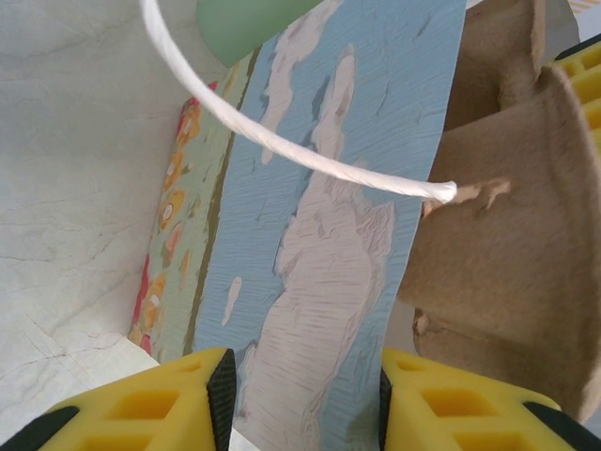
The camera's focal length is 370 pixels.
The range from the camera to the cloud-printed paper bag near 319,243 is 10.9 cm.
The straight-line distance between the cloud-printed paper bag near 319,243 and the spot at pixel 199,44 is 32.5 cm.
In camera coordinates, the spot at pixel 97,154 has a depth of 28.9 cm.
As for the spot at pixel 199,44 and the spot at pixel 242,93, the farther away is the spot at pixel 199,44.
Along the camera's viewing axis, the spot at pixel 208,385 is 7.1 cm out.
